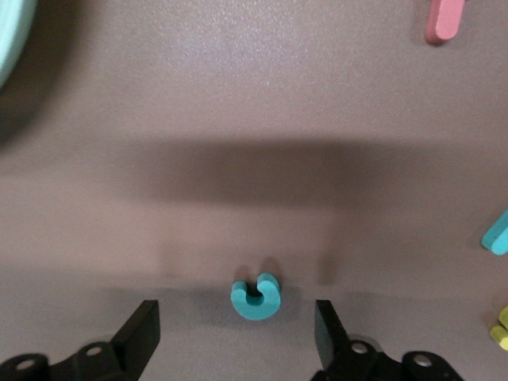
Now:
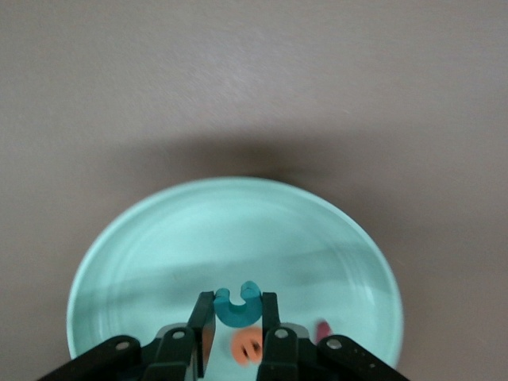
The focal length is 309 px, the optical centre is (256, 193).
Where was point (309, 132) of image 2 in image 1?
out of view
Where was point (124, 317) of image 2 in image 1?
out of view
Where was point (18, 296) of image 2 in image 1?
out of view
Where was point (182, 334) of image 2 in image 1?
on the gripper
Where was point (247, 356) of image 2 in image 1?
out of view
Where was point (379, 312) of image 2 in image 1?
out of view
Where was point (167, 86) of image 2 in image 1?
out of view
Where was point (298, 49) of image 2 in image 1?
out of view
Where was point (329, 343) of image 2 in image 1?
on the gripper
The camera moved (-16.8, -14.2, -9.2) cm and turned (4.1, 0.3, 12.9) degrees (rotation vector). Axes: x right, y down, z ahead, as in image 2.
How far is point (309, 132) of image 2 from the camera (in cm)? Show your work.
Match in image 1: out of view, so can't triangulate
Depth ~ 18.3 cm
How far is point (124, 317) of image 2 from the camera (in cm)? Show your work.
Match in image 1: out of view, so can't triangulate
Depth ~ 19.5 cm
